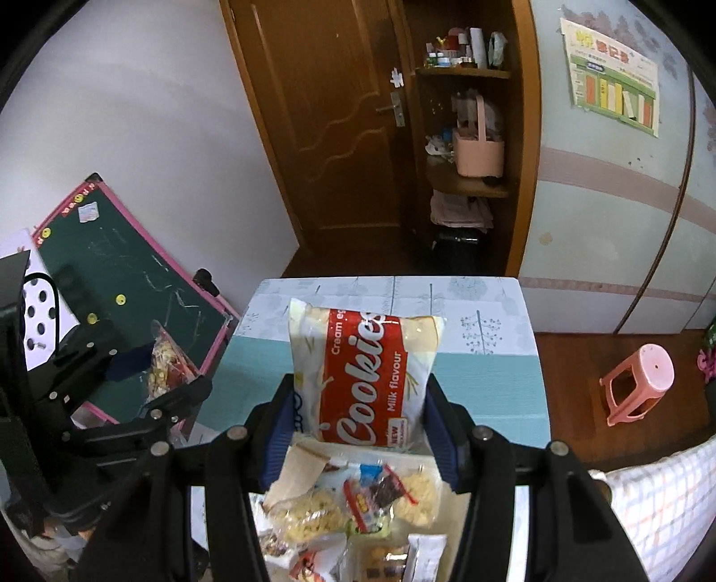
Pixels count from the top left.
Tell me which of the table @ <488, 390> and point <219, 154> is more distant from the lens.
=> point <219, 154>
Kindly provide the distance between point <571, 319> and the table @ <488, 390>. Report lengths in centimetres.
=> 101.4 centimetres
What's the as-the-crow-flies distance from point <219, 154> to point <168, 221>, in centimetres?
=> 44.8 centimetres
How far from the camera would you say point <329, 271> is, in centimetres?
=> 174.3 centimetres
